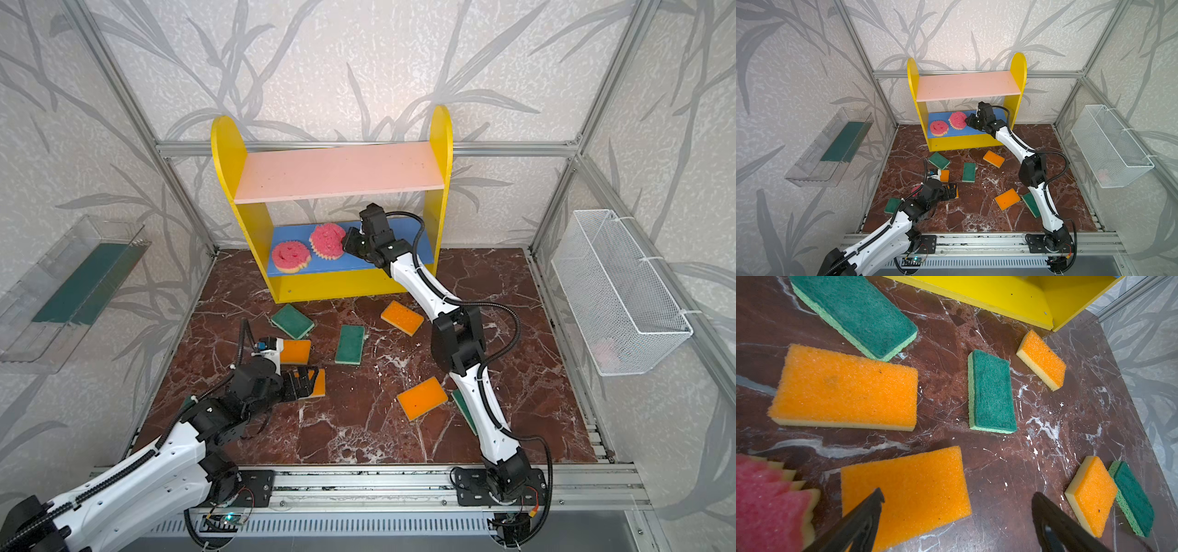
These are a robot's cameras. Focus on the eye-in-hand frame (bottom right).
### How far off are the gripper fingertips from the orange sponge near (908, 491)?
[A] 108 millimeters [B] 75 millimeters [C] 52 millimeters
[B] 75 millimeters

